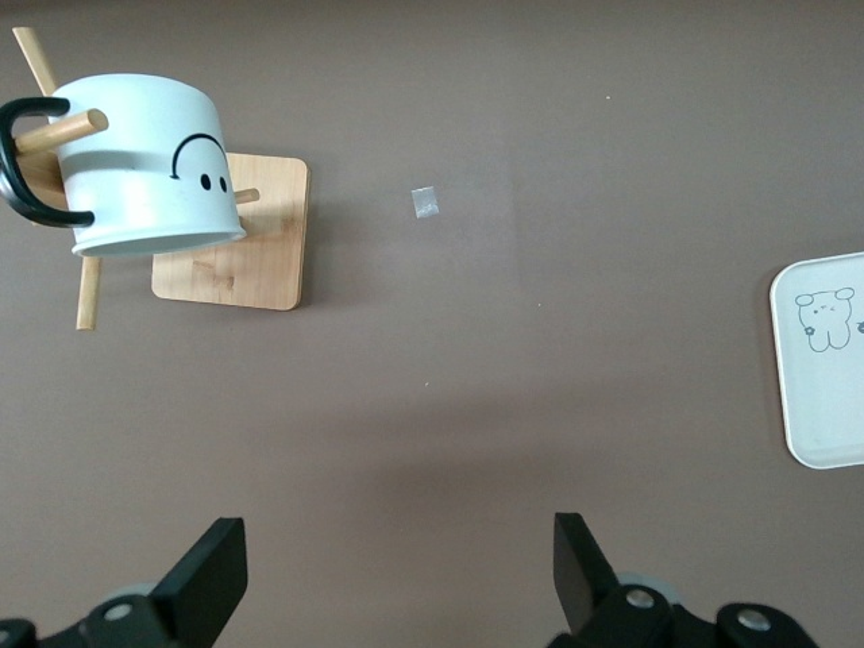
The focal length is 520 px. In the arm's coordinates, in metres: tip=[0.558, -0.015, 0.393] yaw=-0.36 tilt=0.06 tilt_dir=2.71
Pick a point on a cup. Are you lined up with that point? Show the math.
Cup: pixel (149, 188)
Where the gripper would land: (448, 356)
Offset right in the picture: about -0.146 m
Offset up in the picture: about 0.131 m
Picture right, in the arm's axes = (cos(yaw), sin(yaw)) = (cos(-0.36), sin(-0.36)) = (0.936, -0.352)
Picture up, in the arm's axes = (-sin(yaw), cos(yaw)) = (0.352, 0.936)
Move = offset right * picture right + offset up * picture up = -0.146 * (0.936, -0.352) + 0.131 * (0.352, 0.936) = (-0.091, 0.174) m
Goal = tip + move = (0.558, -0.015) + (-0.091, 0.174) = (0.467, 0.159) m
Distance to move = sqrt((-0.091)^2 + 0.174^2) = 0.196 m
Lined up (within 0.02 m)? 0.196 >= 0.02, so no
